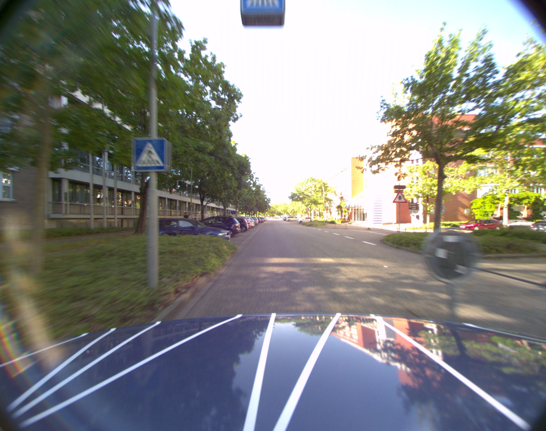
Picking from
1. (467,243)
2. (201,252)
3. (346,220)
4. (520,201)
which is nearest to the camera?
(201,252)

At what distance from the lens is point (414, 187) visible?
89.4ft

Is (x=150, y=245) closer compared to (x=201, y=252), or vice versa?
(x=201, y=252)

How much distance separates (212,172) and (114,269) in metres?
12.1

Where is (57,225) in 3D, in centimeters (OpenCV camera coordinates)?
(-1800, 66, 1595)

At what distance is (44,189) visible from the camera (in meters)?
14.9

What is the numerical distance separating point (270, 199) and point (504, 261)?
45.2m

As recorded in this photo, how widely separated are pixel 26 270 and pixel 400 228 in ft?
108

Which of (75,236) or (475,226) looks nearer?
(75,236)

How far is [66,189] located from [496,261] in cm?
2644

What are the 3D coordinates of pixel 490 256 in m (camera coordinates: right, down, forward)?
(8.20, 1.48, 7.27)

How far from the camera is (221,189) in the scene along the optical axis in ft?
57.3

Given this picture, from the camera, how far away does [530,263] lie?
21.7 feet

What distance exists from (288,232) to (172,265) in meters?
15.8

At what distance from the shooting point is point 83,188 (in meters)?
19.4

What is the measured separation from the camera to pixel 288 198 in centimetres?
4281

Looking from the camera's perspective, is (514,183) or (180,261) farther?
(514,183)

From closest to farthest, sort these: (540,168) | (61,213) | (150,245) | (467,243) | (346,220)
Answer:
(150,245), (467,243), (540,168), (61,213), (346,220)

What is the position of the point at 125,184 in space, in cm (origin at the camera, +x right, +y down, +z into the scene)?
(-1683, -378, 2171)

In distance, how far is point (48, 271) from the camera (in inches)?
158

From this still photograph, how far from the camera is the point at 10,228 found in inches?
510

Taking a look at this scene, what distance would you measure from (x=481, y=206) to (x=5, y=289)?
4909cm

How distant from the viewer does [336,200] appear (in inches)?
2132
